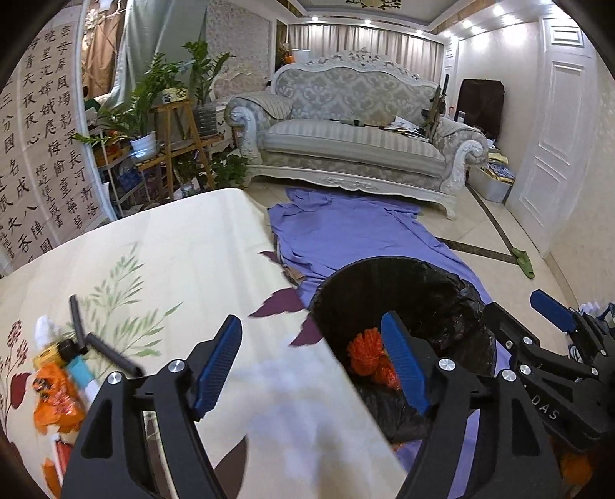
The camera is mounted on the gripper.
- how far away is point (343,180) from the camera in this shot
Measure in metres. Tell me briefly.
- I'd estimate 1.55 m.
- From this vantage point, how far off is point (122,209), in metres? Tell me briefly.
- I'd say 1.10 m.
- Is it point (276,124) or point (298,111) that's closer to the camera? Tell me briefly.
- That's point (276,124).
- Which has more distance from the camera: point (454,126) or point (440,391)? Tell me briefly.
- point (454,126)
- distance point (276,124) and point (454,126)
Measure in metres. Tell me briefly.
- I'd say 1.27 m.
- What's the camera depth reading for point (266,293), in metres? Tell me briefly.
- Its depth is about 0.21 m.
